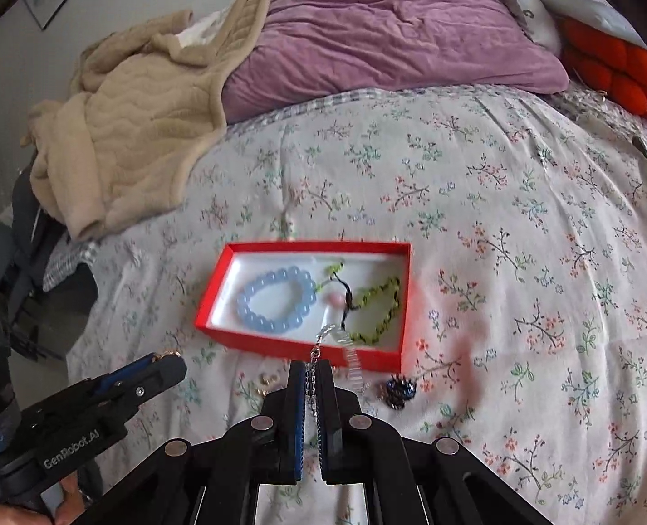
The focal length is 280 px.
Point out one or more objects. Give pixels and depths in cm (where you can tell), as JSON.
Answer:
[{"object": "red jewelry box", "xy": [264, 337], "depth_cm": 20.9}, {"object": "light blue bead bracelet", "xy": [275, 301]}, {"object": "green bead bracelet", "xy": [376, 313]}, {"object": "silver chain", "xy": [316, 352]}, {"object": "beige blanket", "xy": [128, 128], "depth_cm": 53.9}, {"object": "purple quilt", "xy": [382, 37]}]

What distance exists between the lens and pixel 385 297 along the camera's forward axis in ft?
0.707

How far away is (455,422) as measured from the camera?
6.73 inches

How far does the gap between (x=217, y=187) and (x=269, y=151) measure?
3.88 inches

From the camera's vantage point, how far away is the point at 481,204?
0.918ft

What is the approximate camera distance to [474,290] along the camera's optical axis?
0.232 metres

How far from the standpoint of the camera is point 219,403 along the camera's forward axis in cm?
23.4

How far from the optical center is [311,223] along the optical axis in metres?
0.336

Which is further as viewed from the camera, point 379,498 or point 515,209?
point 515,209

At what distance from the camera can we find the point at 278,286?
25.0cm

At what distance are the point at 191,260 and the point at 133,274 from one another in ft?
0.630

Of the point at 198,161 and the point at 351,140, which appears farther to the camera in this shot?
the point at 198,161

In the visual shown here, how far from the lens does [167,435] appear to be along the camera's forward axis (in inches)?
8.75

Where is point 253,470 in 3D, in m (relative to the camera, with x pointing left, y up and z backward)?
(0.019, -0.056, -0.059)

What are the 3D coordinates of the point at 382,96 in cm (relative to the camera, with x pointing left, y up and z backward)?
(-10.8, 30.4, -43.8)

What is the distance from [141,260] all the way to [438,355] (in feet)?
1.670

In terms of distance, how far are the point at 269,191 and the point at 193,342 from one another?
21.9cm
